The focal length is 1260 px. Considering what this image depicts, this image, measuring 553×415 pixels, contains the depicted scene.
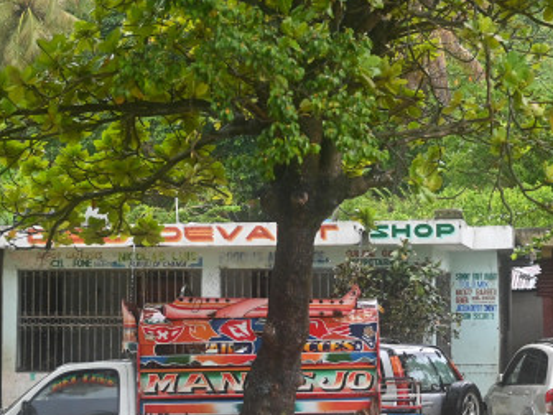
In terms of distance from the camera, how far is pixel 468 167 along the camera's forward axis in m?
31.3

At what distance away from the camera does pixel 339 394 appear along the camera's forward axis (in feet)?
39.2

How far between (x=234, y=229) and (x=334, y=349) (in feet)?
29.4

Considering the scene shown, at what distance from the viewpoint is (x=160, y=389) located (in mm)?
11803

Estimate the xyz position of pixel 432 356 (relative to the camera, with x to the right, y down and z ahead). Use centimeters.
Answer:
(206, 197, 1659)

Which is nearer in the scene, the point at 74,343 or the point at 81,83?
the point at 81,83

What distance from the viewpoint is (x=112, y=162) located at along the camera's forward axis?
11957mm

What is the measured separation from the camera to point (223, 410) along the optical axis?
470 inches

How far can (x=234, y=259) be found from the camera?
22.3 meters

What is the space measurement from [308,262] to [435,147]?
5.12 feet

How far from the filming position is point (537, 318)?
25705 mm

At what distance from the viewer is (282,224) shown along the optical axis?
11704mm

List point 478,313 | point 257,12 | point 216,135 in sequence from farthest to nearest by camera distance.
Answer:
point 478,313 > point 216,135 > point 257,12

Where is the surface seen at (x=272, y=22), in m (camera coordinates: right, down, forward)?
(-0.03, -1.46, 10.02)

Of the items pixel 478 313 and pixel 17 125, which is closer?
pixel 17 125

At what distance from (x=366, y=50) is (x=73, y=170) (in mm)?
3815

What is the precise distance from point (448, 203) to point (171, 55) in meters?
20.4

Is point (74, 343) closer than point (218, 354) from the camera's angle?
No

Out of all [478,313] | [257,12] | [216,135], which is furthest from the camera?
[478,313]

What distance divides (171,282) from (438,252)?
17.5 feet

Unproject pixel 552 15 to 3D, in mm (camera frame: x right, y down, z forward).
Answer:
(2112, -1467, 9649)

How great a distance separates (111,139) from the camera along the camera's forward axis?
11.8m

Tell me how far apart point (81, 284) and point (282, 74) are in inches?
600
